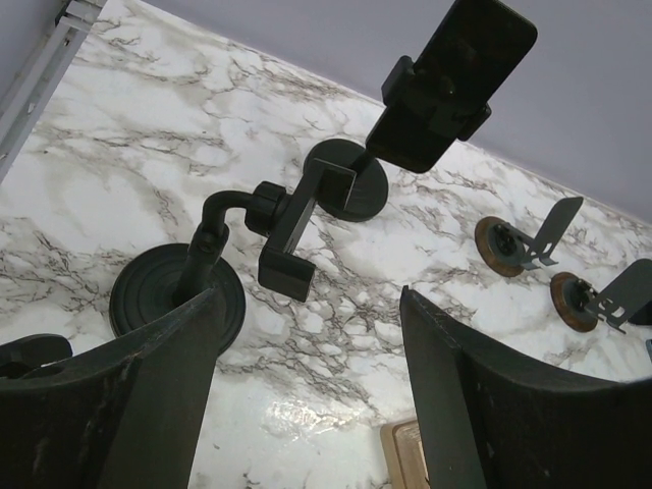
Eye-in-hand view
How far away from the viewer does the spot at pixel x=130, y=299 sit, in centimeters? around 32.2 cm
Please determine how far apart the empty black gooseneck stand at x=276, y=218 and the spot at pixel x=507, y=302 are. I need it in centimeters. around 44.9 cm
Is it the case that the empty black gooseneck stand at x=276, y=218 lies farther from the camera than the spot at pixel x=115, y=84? nope
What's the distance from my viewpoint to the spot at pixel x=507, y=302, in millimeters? around 538 mm
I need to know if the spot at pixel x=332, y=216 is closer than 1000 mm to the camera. yep
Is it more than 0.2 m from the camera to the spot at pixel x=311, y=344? yep
